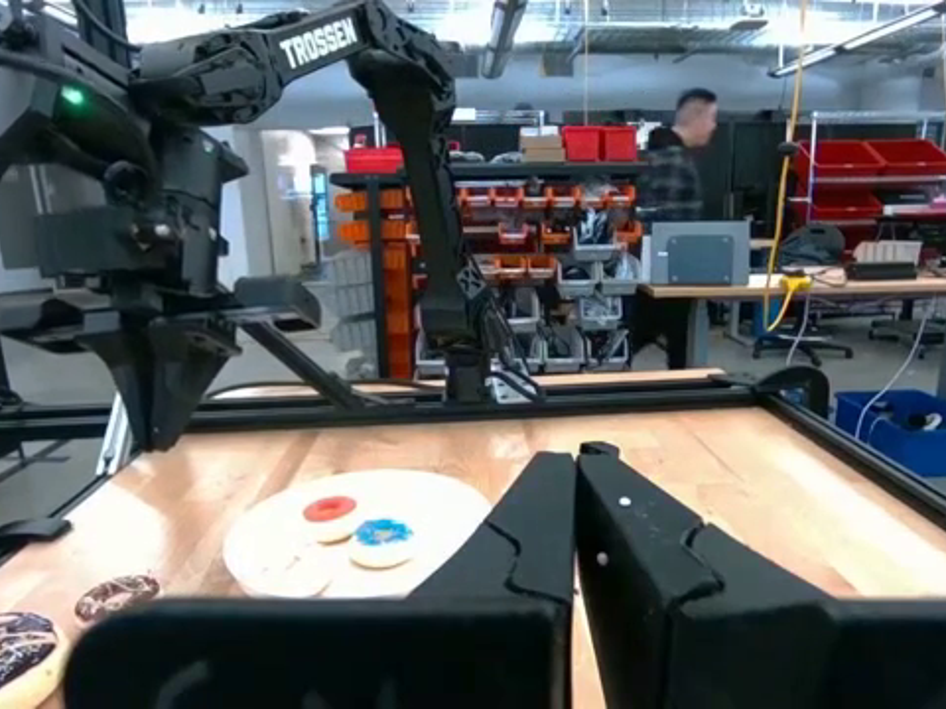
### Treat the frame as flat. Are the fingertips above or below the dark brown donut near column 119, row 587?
Above.

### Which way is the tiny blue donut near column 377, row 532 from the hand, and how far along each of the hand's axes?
Left by 10.9 cm / down by 23.5 cm / forward by 30.4 cm.

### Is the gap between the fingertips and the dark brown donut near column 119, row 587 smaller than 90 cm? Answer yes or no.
Yes.

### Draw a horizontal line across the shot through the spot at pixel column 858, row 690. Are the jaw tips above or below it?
Above.

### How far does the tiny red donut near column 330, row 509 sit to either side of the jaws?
Left by 15.3 cm.

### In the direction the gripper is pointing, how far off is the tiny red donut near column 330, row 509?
33.4 cm.

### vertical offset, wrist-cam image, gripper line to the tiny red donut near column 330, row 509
Down by 23.5 cm.

